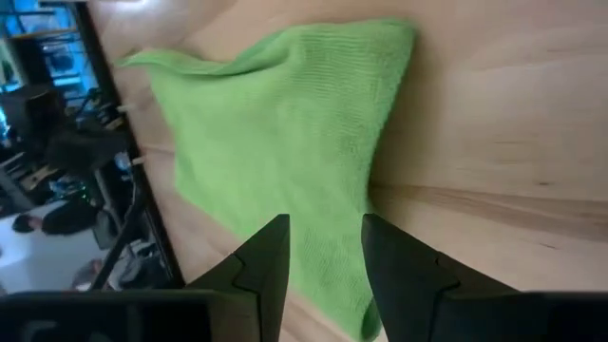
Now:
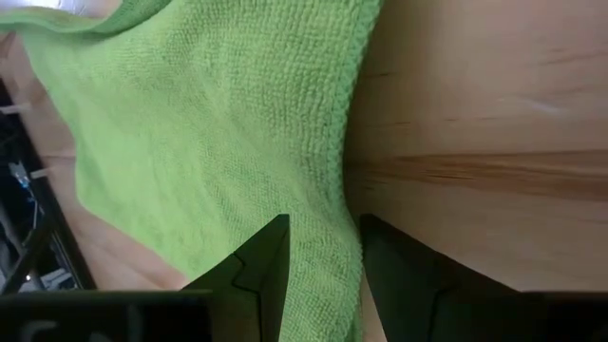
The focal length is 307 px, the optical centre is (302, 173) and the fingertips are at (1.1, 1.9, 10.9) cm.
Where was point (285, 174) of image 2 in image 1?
[335, 188]
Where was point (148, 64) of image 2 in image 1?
[244, 106]
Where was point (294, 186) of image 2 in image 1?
[340, 197]
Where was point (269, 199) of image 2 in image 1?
[322, 203]
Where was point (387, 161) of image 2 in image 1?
[403, 187]
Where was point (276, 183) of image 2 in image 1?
[328, 193]
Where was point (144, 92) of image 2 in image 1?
[239, 122]
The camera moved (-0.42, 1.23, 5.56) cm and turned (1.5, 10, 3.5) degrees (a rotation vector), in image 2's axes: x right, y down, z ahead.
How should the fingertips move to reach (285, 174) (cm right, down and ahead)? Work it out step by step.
Match in image 1: (335, 188)
Lens distortion: small
With the camera's turn undone = (335, 188) rotated by (-1.5, -10, -3.5) degrees = (282, 196)
Shift in y = 196 - 174 = 22 px
Pixels from centre = 196 - 173 = 23 px
Depth = (focal length * move down - pixels from centre * move ahead) / shift = (307 * 1.23 - 23 * 5.56) / 22 = (377.61 - 127.88) / 22 = 249.73 / 22 = 11.4 cm
Right of the camera = (x - centre x) * depth / focal length = (285 - 302) * 11.4 / 307 = -0.6 cm
Down from the camera = (y - centre y) * depth / focal length = (174 - 173) * 11.4 / 307 = 0.0 cm
From the fingertips = (right, down, depth) - fingertips = (-0.6, 0.0, 11.4) - (1.1, 1.9, 10.9) = (-1.7, -1.9, 0.5) cm
Between the fingers? maybe
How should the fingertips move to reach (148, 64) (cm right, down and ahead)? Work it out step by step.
Match in image 1: (244, 106)
Lens distortion: small
With the camera's turn undone = (244, 106) rotated by (-1.5, -10, -3.5) degrees = (182, 117)
Shift in y = 117 - 64 = 53 px
Pixels from centre = 117 - 173 = -56 px
Depth = (focal length * move down - pixels from centre * move ahead) / shift = (307 * 1.23 - (-56) * 5.56) / 53 = (377.61 - (-311.36)) / 53 = 688.97 / 53 = 13.0 cm
Right of the camera = (x - centre x) * depth / focal length = (148 - 302) * 13.0 / 307 = -6.5 cm
Down from the camera = (y - centre y) * depth / focal length = (64 - 173) * 13.0 / 307 = -4.6 cm
From the fingertips = (right, down, depth) - fingertips = (-6.5, -4.6, 13.0) - (1.1, 1.9, 10.9) = (-7.6, -6.5, 2.1) cm
Between the fingers? no
